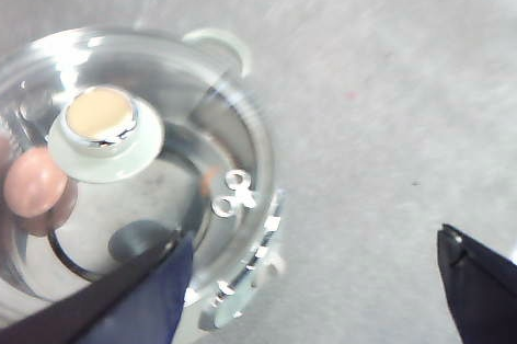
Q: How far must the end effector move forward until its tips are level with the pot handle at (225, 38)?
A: 35.1 centimetres
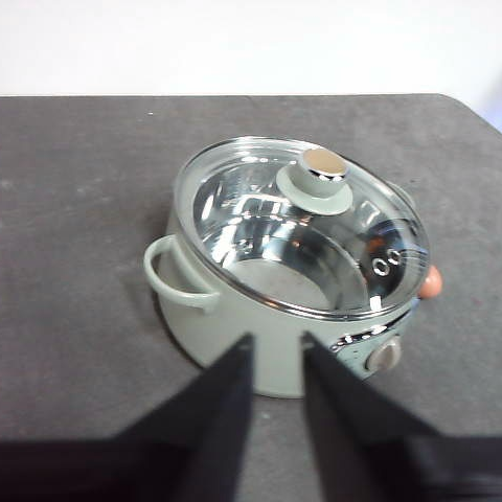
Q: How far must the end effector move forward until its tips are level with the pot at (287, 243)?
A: 40.8 centimetres
